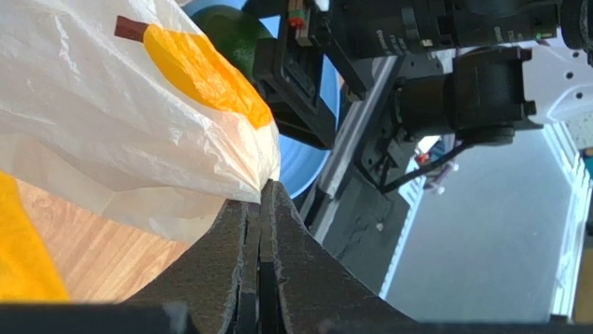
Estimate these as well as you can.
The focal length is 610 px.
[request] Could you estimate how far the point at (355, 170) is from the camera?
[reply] That's 23 inches.
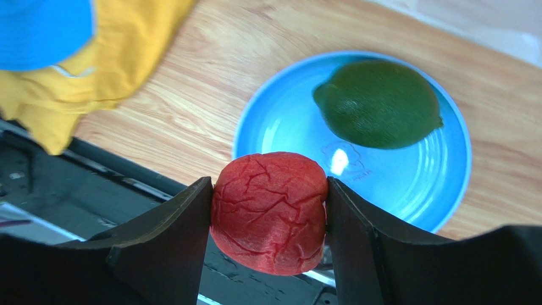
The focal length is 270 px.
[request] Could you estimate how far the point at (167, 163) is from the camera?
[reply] That's 12 inches.
